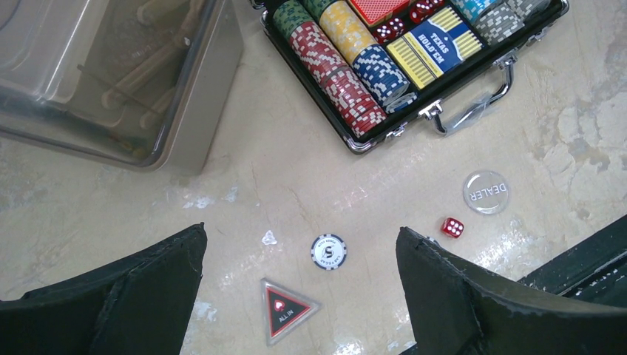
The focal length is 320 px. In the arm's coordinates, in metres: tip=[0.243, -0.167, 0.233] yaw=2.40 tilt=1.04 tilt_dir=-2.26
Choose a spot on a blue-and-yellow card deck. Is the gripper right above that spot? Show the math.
Blue-and-yellow card deck: pixel (441, 44)
Where the gripper would land: (325, 239)
Error right in the image: about 0.135 m
Error up in the image: about 0.220 m
Image right, in the arm's axes = (cos(yaw), sin(yaw)) = (cos(2.40), sin(2.40)) = (-0.737, 0.675)
Image up, in the arm's axes = (-sin(yaw), cos(yaw)) = (-0.675, -0.737)
Move = error right * image right + error up * image up = 0.135 * (-0.737, 0.675) + 0.220 * (-0.675, -0.737) = (-0.248, -0.071) m
Goal = tip + move = (0.243, -0.167) + (-0.248, -0.071) = (-0.005, -0.238) m
Distance to move = sqrt((-0.248)^2 + (-0.071)^2) = 0.258 m
Lined up (within 0.02 m)? 0.258 >= 0.02, so no
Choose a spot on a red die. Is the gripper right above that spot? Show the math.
Red die: pixel (451, 228)
Where the gripper would land: (325, 239)
Error right in the image: about 0.139 m
Error up in the image: about 0.011 m
Image right, in the arm's axes = (cos(yaw), sin(yaw)) = (cos(2.40), sin(2.40)) = (-0.737, 0.675)
Image up, in the arm's axes = (-sin(yaw), cos(yaw)) = (-0.675, -0.737)
Move = error right * image right + error up * image up = 0.139 * (-0.737, 0.675) + 0.011 * (-0.675, -0.737) = (-0.110, 0.086) m
Goal = tip + move = (0.243, -0.167) + (-0.110, 0.086) = (0.133, -0.081) m
Distance to move = sqrt((-0.110)^2 + 0.086^2) = 0.140 m
Lined up (within 0.02 m)? 0.140 >= 0.02, so no
